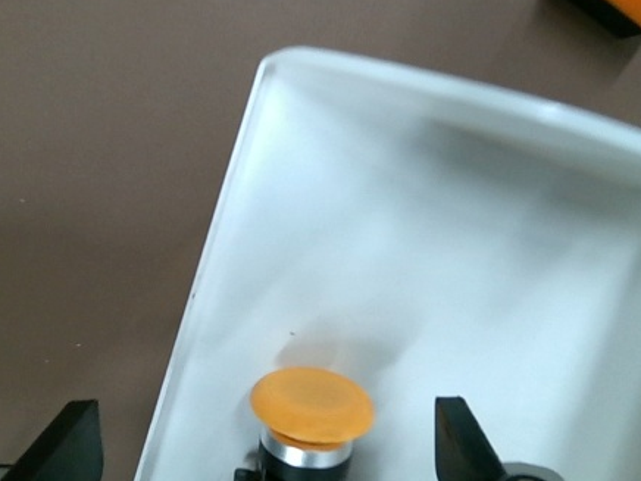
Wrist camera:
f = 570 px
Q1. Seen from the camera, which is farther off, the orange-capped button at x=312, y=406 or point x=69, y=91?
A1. point x=69, y=91

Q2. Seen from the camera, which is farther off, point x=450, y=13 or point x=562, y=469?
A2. point x=450, y=13

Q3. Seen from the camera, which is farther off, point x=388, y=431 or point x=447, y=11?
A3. point x=447, y=11

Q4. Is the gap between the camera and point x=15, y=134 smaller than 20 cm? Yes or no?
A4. no

